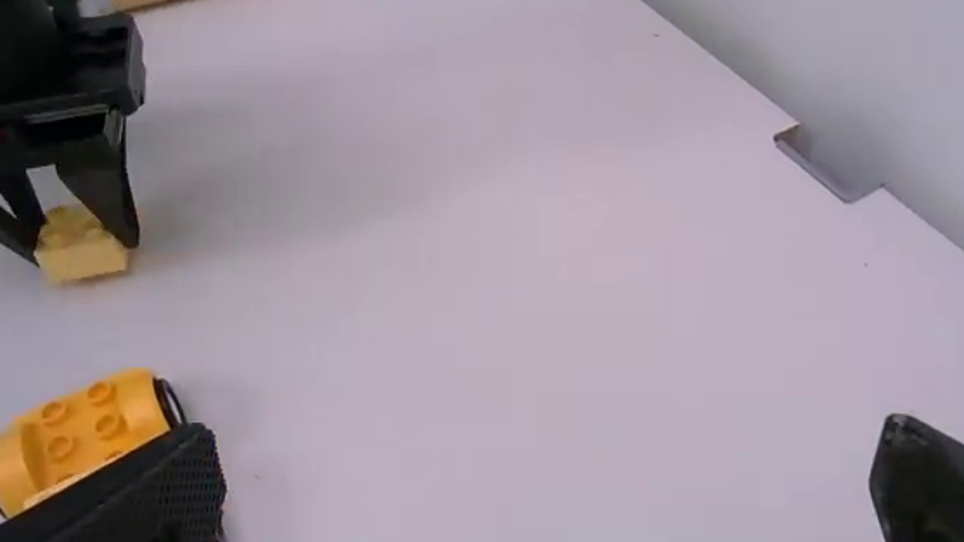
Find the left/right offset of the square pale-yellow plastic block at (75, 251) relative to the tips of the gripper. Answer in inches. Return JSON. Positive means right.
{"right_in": -8.4}

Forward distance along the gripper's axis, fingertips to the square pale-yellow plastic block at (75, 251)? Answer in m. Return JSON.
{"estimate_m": 0.196}

